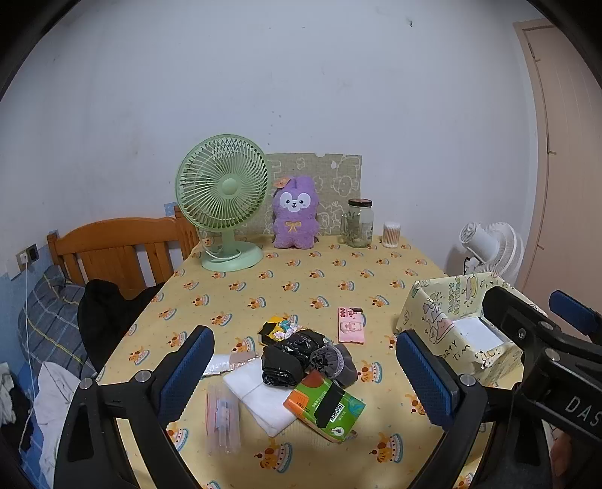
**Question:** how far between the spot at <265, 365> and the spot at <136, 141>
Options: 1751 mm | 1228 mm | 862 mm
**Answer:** 862 mm

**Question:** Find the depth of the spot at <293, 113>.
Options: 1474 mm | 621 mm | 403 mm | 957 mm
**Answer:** 621 mm

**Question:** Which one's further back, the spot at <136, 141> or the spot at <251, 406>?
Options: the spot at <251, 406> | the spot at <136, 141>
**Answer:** the spot at <136, 141>

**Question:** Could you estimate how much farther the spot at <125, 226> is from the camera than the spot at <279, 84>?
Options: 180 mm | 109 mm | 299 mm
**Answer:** 109 mm

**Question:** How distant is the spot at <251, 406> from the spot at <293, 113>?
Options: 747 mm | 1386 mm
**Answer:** 747 mm

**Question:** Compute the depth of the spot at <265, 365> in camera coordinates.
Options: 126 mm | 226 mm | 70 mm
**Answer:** 226 mm

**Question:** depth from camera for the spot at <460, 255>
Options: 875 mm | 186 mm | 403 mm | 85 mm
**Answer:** 875 mm

